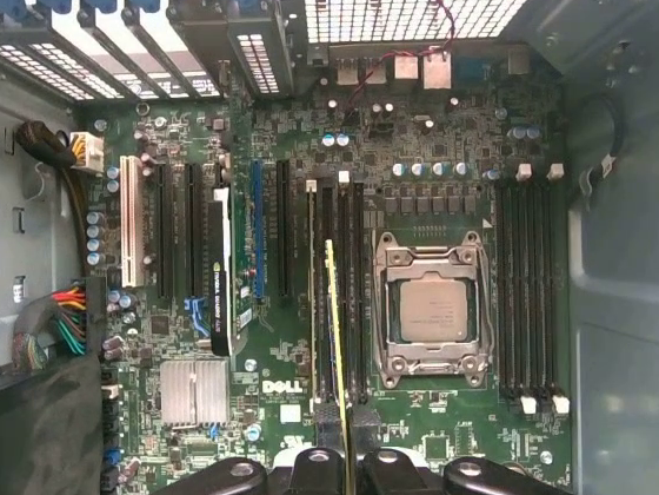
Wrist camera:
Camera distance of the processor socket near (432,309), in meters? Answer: The camera is separated from the processor socket near (432,309) by 0.305 m.
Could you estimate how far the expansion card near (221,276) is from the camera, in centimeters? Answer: The expansion card near (221,276) appears at a camera distance of 24.3 cm.
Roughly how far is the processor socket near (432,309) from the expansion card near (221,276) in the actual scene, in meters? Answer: The estimated distance from the expansion card near (221,276) to the processor socket near (432,309) is 0.140 m.
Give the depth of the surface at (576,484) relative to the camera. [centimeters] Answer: In this image, the depth of the surface at (576,484) is roughly 30.7 cm.
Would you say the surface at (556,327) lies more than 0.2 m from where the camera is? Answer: yes
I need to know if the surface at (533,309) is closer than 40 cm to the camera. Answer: yes
